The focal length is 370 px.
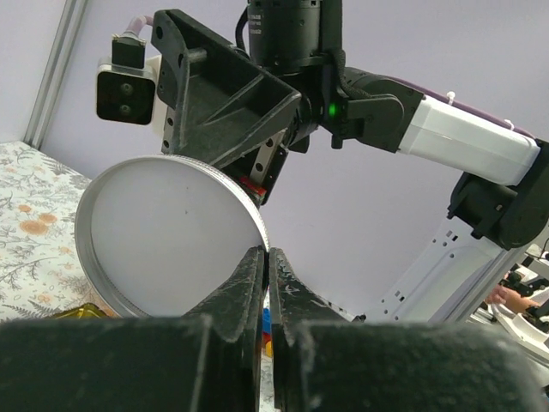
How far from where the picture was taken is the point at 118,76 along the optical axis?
0.867 ft

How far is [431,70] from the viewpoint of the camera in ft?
2.318

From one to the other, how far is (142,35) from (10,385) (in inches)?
11.90

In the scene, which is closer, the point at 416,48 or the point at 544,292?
the point at 416,48

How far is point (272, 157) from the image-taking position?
0.236 m

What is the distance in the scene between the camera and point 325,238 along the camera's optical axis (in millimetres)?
835

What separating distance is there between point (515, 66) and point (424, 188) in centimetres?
27.6

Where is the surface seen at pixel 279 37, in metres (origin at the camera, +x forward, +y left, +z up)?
(0.266, -0.003, 0.121)

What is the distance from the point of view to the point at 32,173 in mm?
719

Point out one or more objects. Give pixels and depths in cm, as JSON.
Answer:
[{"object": "round metal lid", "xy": [164, 232], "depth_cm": 15.2}]

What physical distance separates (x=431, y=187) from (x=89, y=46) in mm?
778

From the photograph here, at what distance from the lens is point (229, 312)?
0.082 meters

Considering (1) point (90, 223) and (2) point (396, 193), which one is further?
(2) point (396, 193)

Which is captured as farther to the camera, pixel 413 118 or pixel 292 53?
pixel 413 118

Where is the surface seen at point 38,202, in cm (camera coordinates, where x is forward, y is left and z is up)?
(64.9, 42.2, 0.7)

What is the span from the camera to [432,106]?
0.339m

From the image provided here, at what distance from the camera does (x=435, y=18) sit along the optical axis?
0.682 metres

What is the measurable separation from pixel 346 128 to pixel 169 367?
0.297 metres
